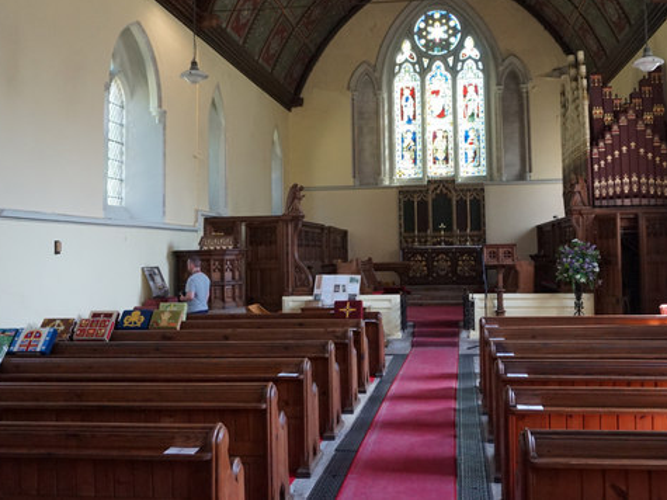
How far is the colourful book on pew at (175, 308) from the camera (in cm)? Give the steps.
Edge pixels: (158, 309), (186, 312)
Real size ≈ 26.7 cm
Apparent size = sqrt((186 - 158)^2 + (312 - 309)^2) = 28 px
Focal length ≈ 690 px
Depth = focal length * real size / apparent size = 690 * 26.7 / 28 = 658.0 cm
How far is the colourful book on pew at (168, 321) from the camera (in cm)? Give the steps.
Edge pixels: (150, 318), (182, 320)
Real size ≈ 29.2 cm
Apparent size = sqrt((182 - 150)^2 + (320 - 318)^2) = 32 px
Depth = focal length * real size / apparent size = 690 * 29.2 / 32 = 629.6 cm
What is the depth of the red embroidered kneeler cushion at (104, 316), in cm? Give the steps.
Edge pixels: (90, 313), (118, 316)
Real size ≈ 25.2 cm
Apparent size = sqrt((118 - 90)^2 + (316 - 313)^2) = 28 px
Depth = focal length * real size / apparent size = 690 * 25.2 / 28 = 621.0 cm
